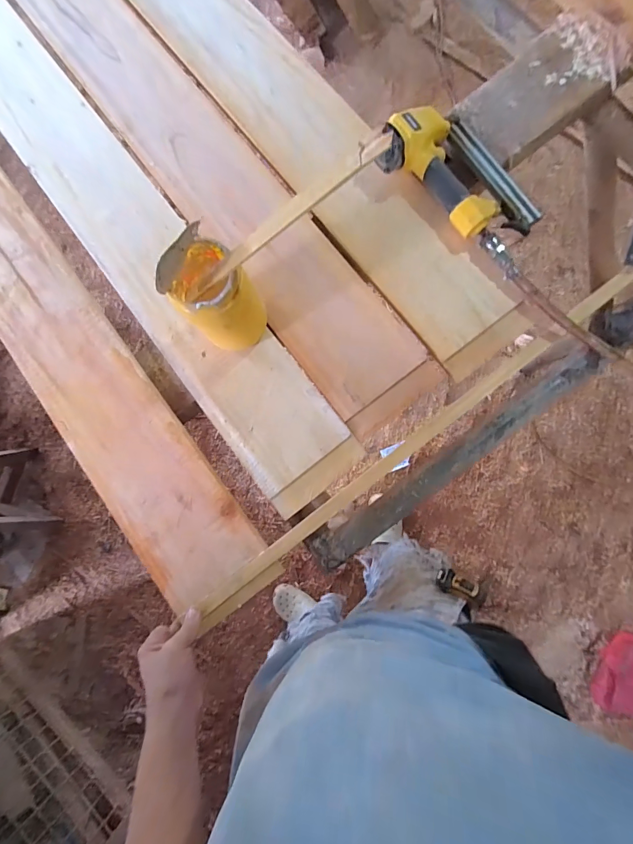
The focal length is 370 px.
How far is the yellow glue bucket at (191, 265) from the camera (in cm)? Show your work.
Opposite edges: (168, 247), (263, 337)
Real size ≈ 16.5 cm
Size in the image = sqrt((263 - 168)^2 + (337 - 247)^2) = 131 px
Distance = focal length * real size / size in the image = 370 * 16.5 / 131 = 46.6 cm
